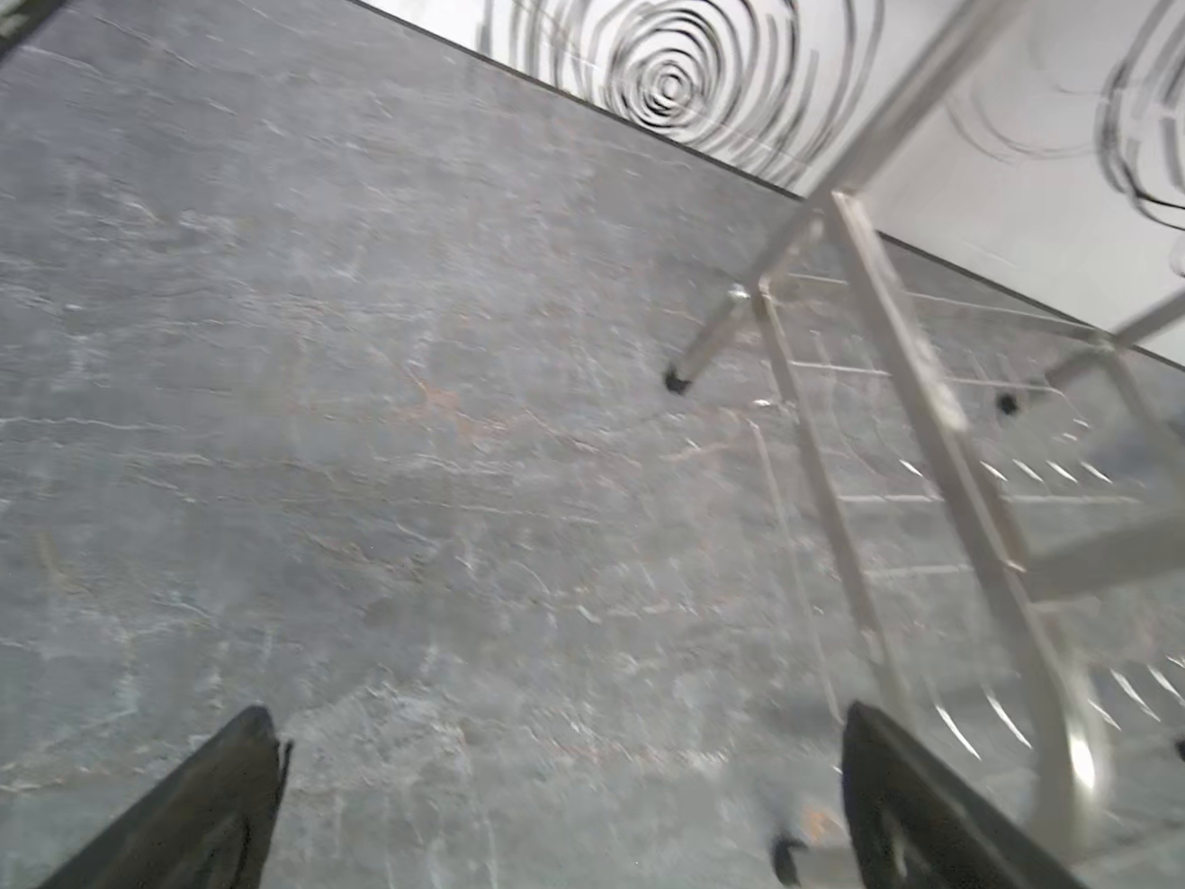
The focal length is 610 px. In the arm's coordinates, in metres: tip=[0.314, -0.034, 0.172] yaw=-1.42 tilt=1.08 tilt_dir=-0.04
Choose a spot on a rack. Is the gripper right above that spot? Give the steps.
Rack: pixel (966, 448)
Going straight down, the gripper lands at: (407, 784)
Error right in the picture ≈ 0.147 m
Error up in the picture ≈ 0.081 m
Picture right, in the arm's axes = (cos(yaw), sin(yaw)) = (cos(-1.42), sin(-1.42)) = (0.150, -0.989)
Picture up, in the arm's axes = (-sin(yaw), cos(yaw)) = (0.989, 0.150)
Move = error right × picture right + error up × picture up = 0.147 × (0.150, -0.989) + 0.081 × (0.989, 0.150) = (0.102, -0.133) m
Goal = tip + move = (0.314, -0.034) + (0.102, -0.133) = (0.416, -0.167) m
Distance to move = √(0.102² + (-0.133)²) = 0.168 m
Lined up (within 0.02 m)? 0.168 ≥ 0.02, so no
